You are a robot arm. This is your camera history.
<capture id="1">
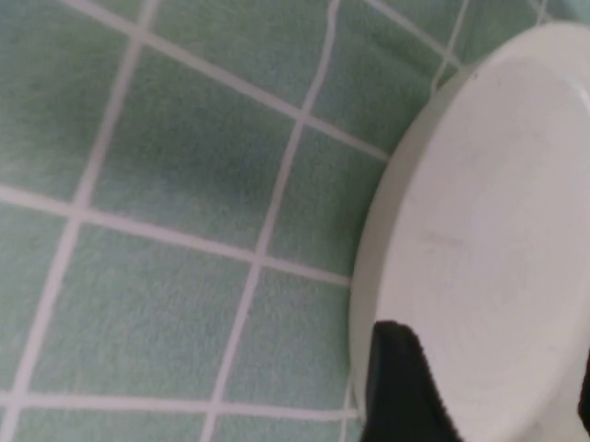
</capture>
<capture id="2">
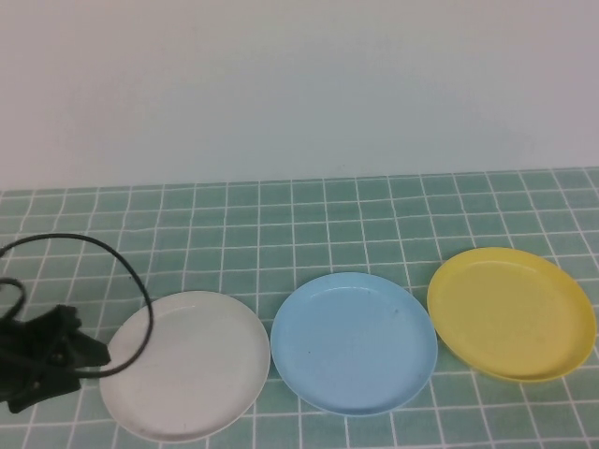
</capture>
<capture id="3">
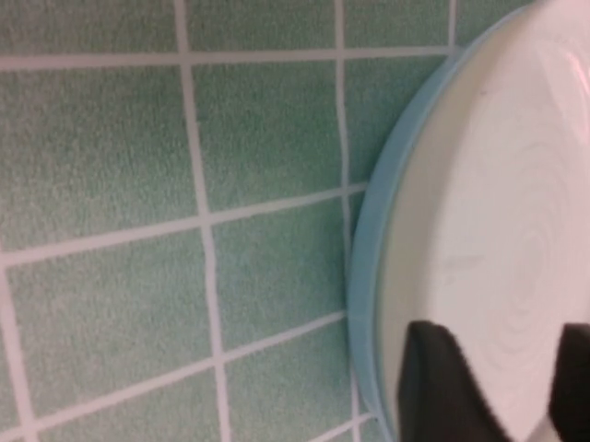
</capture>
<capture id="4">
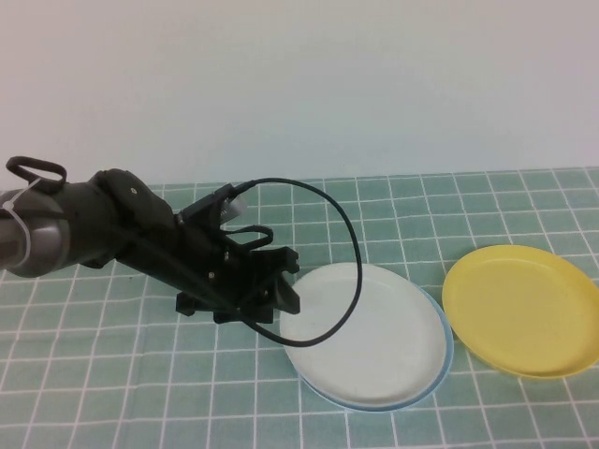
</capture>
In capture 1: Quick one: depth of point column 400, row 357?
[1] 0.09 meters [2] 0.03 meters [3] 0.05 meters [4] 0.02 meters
1

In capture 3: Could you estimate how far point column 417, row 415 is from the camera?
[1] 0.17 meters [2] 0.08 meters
2

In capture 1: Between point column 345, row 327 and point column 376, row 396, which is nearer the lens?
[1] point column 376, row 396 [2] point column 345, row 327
1

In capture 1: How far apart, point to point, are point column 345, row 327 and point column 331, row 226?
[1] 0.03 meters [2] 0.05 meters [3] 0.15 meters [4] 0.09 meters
1

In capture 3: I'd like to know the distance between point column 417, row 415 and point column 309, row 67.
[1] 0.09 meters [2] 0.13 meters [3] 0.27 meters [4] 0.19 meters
2

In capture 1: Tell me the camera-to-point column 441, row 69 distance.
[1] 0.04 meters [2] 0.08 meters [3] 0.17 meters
3

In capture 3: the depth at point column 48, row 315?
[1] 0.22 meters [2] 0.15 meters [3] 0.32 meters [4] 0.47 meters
2

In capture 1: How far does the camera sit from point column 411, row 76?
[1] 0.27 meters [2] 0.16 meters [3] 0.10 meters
2

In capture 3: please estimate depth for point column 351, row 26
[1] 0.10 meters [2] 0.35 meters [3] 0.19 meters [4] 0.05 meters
3

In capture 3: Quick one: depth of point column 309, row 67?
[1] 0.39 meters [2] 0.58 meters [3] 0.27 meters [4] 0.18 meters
4

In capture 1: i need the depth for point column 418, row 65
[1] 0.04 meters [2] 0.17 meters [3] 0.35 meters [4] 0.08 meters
2

